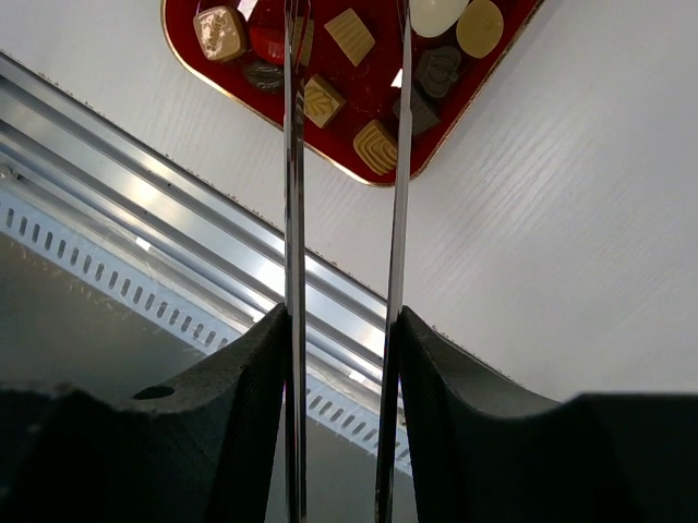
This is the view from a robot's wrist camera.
Decreasing the gripper's distance from the dark red tray at (364,84) requires a lateral move to the right.
As seen in the photo, from the chocolate at (437,70) the gripper is off to the left.
Going from the tan square at (345,27) to the chocolate at (437,70) in camera left/right, up/down and forward/back terms: 0.047 m right, 0.022 m down and 0.000 m forward.
